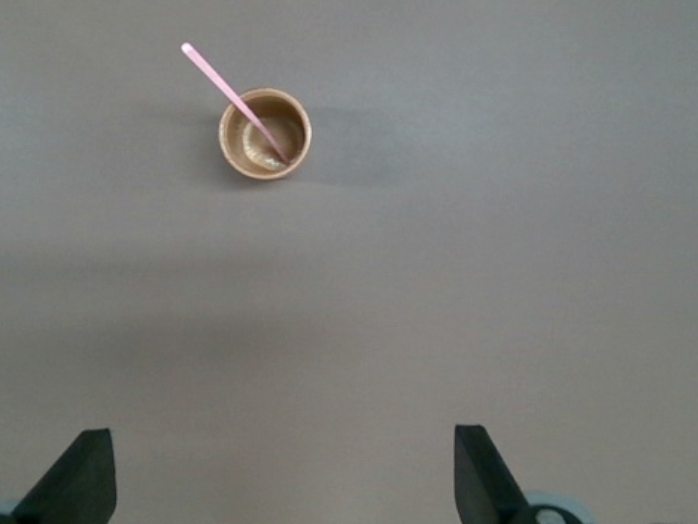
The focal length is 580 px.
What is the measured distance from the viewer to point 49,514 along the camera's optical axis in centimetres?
11.5

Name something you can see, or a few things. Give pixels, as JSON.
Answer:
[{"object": "chopstick", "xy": [221, 84]}, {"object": "cup", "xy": [296, 144]}]

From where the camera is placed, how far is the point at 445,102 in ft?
2.07

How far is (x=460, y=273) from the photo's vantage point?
0.66m

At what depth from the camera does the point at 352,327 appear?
2.193 ft

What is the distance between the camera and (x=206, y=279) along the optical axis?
65.2 centimetres

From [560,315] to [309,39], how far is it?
1.378 ft

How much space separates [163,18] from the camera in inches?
23.62

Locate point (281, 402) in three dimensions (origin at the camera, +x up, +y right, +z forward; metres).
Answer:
(-0.162, -0.079, 0.679)

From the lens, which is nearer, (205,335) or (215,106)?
(215,106)

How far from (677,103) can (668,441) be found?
1.286 feet

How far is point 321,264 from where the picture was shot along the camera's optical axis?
655mm

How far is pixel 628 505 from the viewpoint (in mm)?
719

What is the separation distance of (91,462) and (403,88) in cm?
55.8

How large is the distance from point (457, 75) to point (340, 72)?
128 mm

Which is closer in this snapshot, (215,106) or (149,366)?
(215,106)

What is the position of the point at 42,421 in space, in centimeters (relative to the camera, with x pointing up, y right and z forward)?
(-18.8, -36.1, 67.1)

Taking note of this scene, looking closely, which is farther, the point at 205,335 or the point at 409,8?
the point at 205,335
